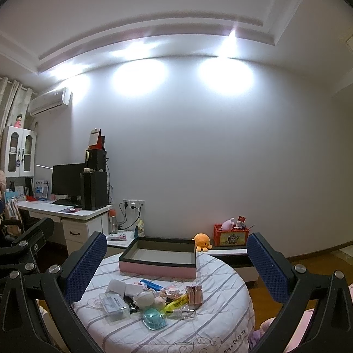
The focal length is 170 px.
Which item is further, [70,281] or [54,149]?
[54,149]

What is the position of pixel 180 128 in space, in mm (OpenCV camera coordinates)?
(40, -491, 1669)

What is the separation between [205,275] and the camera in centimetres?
50.9

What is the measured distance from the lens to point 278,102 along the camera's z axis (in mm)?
1600

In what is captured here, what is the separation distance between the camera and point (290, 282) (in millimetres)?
58

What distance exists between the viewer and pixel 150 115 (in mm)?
1692

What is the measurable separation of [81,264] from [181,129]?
1.69 metres

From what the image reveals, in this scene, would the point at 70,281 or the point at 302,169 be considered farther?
the point at 302,169

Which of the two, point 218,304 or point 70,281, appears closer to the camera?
point 70,281

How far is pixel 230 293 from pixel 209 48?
2205 mm

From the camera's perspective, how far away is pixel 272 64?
158.7cm

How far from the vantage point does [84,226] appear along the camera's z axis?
3.868ft

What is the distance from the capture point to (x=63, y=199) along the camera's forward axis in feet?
5.55

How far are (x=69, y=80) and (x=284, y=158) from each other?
3.07 meters

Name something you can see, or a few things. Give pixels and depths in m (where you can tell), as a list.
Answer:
- orange plush [202,241]: 1.360 m
- yellow marker [177,301]: 0.351 m
- striped white cloth [219,320]: 0.282 m
- clear plastic case [113,301]
- teal round box [153,318]: 0.287 m
- empty pink-sided box [158,259]

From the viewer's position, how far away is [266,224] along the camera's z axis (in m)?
1.60

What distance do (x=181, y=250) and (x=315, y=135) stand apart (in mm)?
2144

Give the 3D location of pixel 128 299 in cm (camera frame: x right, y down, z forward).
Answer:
(-13.5, 34.2, 36.3)
